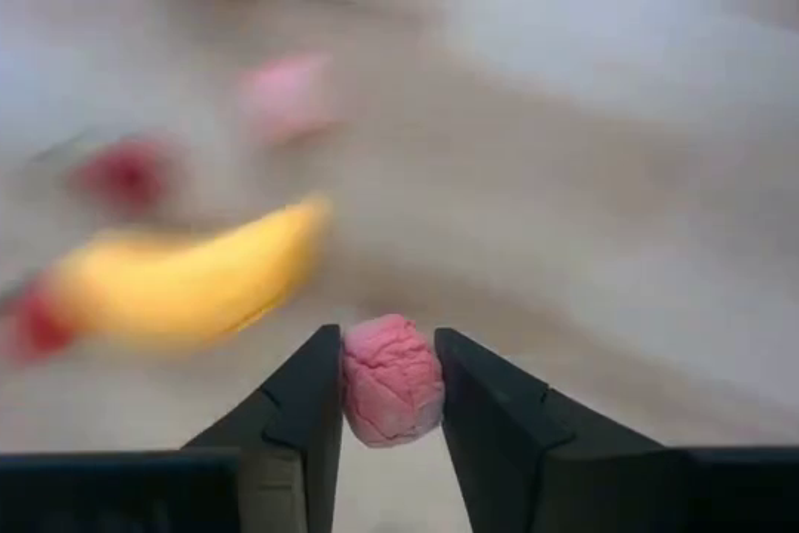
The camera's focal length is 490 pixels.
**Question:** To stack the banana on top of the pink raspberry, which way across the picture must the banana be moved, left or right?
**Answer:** right

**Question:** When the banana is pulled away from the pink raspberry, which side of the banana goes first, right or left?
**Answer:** left

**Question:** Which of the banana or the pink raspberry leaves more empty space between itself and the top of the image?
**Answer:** the pink raspberry

